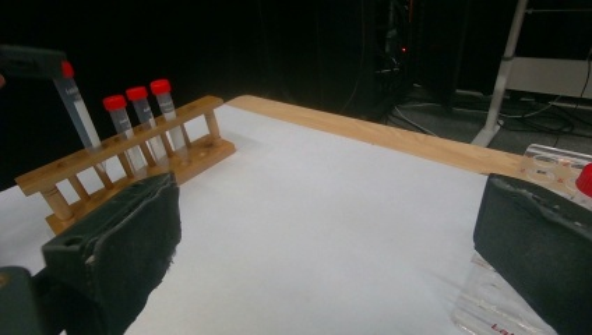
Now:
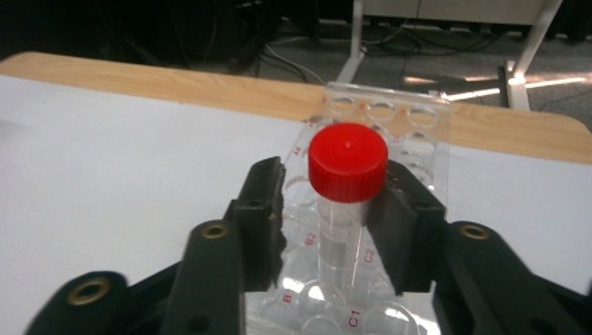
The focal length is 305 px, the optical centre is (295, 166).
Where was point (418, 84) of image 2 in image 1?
hidden
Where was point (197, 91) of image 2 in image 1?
[377, 137]
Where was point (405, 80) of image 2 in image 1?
hidden
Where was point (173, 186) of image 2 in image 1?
[377, 201]
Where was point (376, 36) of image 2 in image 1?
[516, 111]
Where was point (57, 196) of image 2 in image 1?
[294, 191]
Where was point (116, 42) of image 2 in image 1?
[274, 91]
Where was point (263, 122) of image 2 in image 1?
[444, 168]
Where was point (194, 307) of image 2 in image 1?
on the gripper
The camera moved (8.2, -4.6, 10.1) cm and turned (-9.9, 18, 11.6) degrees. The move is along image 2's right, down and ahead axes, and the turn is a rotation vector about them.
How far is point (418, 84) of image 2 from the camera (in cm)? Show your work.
In image 1: hidden, so can't triangulate
Depth by eye ≈ 141.9 cm
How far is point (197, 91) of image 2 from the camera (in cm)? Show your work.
In image 1: (377, 137)
Lens distortion: small
Without the rotation = (377, 137) rotated by (9.9, -18, -11.6) degrees = (268, 78)
Parallax in x = 268 - 197 = 71 px
Pixels from centre = 268 - 295 = -27 px
Depth = (focal length * move right - pixels from centre * move ahead) / parallax = (305 * 8.2 - (-27) * 10.1) / 71 = (2501 - (-272.7)) / 71 = 2773.7 / 71 = 39.1 cm
